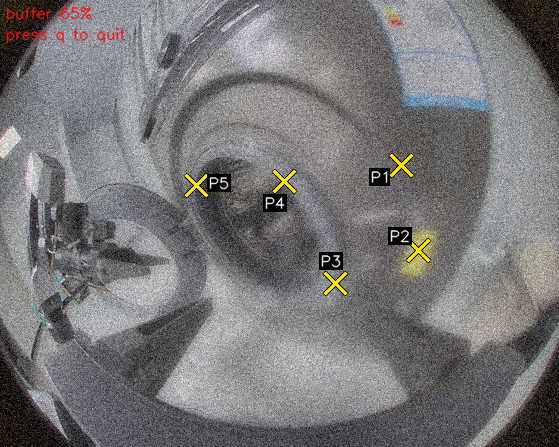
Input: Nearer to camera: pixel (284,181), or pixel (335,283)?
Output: pixel (284,181)
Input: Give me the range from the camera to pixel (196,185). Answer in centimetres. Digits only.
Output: 25.9
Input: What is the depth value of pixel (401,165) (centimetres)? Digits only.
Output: 8.6
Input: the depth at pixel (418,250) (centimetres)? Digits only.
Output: 10.6
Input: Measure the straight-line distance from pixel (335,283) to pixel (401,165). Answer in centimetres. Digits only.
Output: 16.9
